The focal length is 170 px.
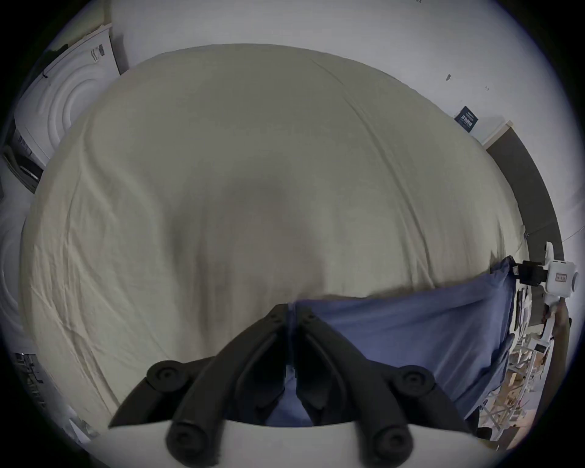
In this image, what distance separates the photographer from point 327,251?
139 mm

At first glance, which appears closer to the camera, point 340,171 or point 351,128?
point 340,171

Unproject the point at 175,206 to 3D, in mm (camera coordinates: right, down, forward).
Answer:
(-103, -25, 128)

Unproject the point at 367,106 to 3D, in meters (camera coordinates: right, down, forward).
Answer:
(0.139, -0.238, 0.243)

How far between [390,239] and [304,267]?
94mm

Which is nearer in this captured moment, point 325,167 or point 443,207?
point 325,167

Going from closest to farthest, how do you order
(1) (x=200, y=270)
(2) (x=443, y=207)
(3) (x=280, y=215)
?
1. (1) (x=200, y=270)
2. (3) (x=280, y=215)
3. (2) (x=443, y=207)

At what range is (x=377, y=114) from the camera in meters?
0.238

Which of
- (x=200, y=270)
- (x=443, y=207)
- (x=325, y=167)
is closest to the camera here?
(x=200, y=270)

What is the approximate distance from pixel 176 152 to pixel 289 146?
4.87 inches

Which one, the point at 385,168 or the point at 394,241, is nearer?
the point at 394,241

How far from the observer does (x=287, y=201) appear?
14.7 cm

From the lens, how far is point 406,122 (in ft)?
0.854

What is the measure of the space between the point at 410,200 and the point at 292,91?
237 mm

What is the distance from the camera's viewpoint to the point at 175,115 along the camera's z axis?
163mm

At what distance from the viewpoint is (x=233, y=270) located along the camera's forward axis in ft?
0.406

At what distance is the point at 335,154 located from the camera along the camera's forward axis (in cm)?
17.6

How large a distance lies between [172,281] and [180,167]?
0.358 ft

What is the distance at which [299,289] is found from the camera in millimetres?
128

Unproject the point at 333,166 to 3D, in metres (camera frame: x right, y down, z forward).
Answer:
(0.042, -0.072, 0.169)

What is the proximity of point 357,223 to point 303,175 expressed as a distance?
0.068 meters

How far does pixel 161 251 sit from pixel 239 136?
0.453ft

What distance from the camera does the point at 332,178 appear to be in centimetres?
16.4
